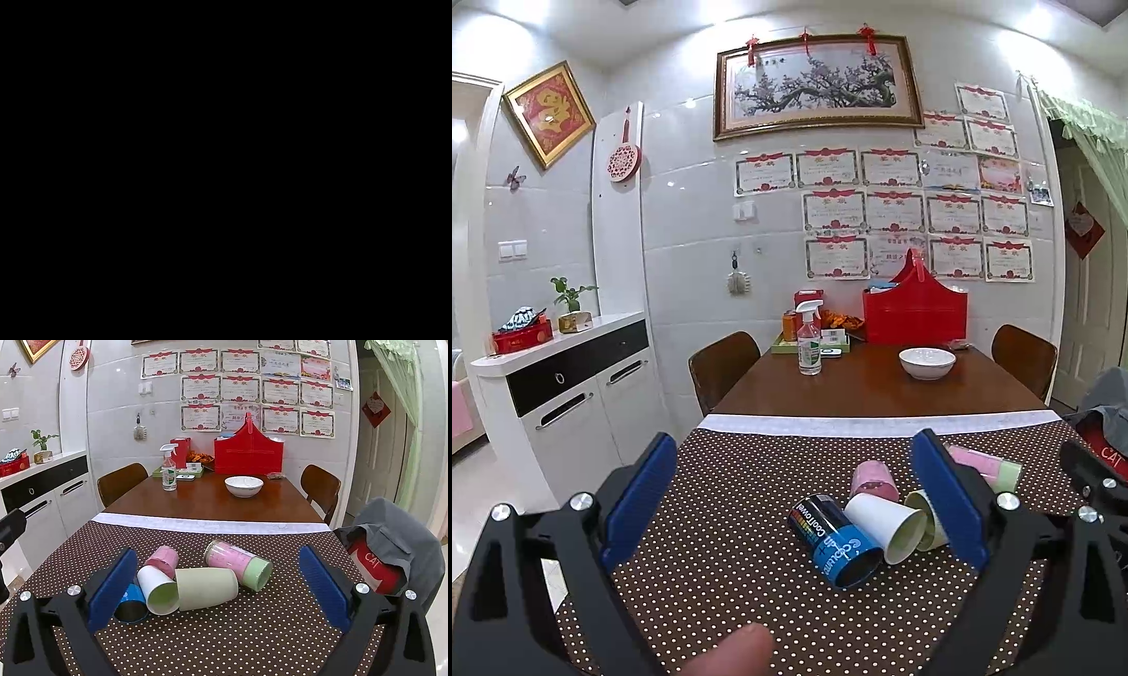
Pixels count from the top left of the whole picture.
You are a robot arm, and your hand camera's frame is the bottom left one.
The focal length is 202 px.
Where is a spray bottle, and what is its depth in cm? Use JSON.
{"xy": [169, 471], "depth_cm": 92.2}
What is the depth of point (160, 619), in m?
0.301
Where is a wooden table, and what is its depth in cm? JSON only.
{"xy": [213, 501], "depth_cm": 82.4}
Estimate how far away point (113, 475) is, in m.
0.976
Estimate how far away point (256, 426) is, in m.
1.315
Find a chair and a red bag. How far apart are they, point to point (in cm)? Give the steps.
Chair: at (328, 487), depth ≈ 93.2 cm
Red bag: at (248, 454), depth ≈ 118.1 cm
Offset in the image plane ≈ 43.9 cm
Depth offset = 118.1 − 93.2 = 24.9 cm
Distance = √(offset in the image plane² + depth offset²) = √(43.9² + 24.9²) = 50.5 cm
